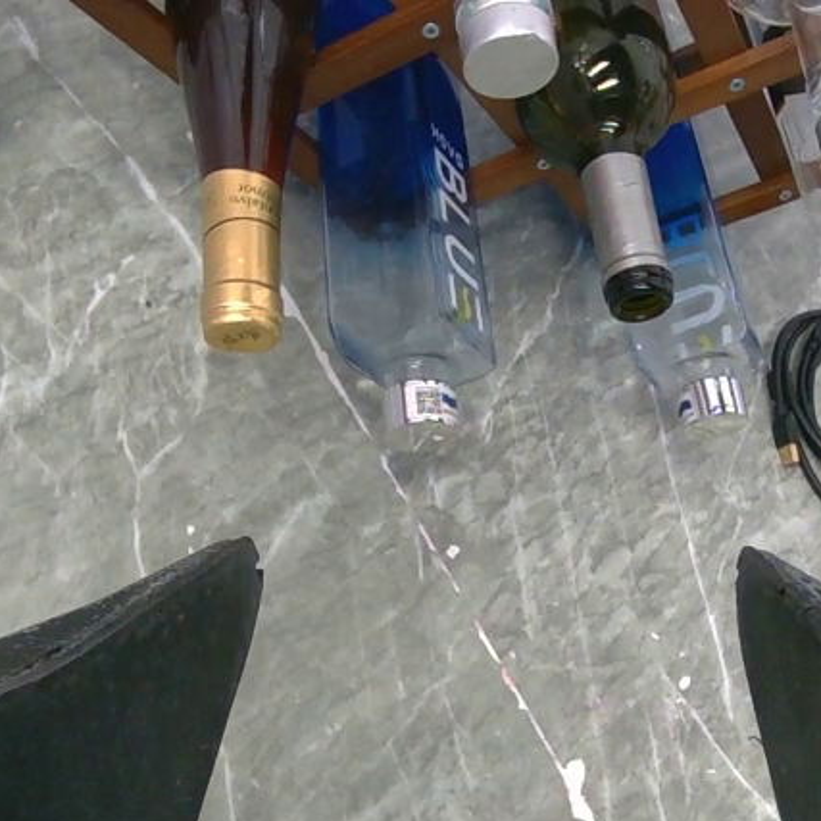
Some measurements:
Q1. To get the dark green wine bottle at (606, 99) more centred, should the arm rotate the camera a bit left?
A1. No.

Q2. To slide the dark green wine bottle at (606, 99) toward the centre of the photo, which side of it should I push, right or left?
A2. Right.

